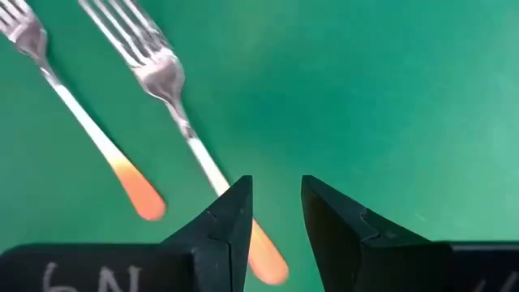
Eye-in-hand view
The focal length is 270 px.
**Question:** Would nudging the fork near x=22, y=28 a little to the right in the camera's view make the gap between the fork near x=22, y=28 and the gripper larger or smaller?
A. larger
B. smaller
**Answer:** B.

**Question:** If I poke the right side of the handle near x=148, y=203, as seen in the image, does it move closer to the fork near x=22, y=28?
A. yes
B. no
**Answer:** A.

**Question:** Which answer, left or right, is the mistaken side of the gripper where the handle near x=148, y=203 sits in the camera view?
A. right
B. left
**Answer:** A.

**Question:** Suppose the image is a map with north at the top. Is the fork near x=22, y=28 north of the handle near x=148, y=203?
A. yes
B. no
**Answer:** A.

